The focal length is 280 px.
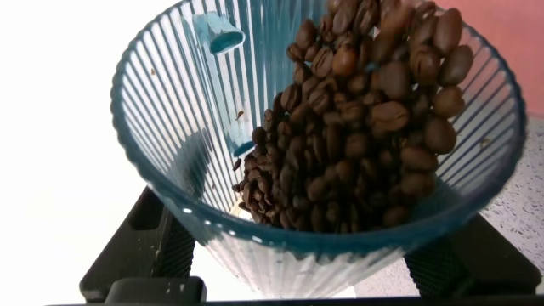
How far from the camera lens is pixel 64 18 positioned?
0.305 meters

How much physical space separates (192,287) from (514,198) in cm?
20.8

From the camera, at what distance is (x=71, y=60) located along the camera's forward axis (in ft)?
1.042

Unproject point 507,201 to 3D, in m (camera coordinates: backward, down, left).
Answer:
(-0.179, 0.033, -0.159)

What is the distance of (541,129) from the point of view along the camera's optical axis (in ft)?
0.465

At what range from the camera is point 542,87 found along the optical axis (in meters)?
0.132

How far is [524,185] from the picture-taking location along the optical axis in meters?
0.164

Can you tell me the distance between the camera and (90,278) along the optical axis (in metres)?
0.065

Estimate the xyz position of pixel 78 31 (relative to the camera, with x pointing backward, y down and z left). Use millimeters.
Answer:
(-311, -138, 215)

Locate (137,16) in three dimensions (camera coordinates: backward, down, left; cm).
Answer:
(-31.8, -15.8, 15.1)

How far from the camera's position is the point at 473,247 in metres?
0.071

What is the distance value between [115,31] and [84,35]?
0.034 metres

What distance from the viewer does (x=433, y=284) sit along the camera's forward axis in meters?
0.079

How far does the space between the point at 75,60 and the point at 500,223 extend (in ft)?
1.439

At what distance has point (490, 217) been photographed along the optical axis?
196mm

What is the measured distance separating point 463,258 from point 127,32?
1.216 ft
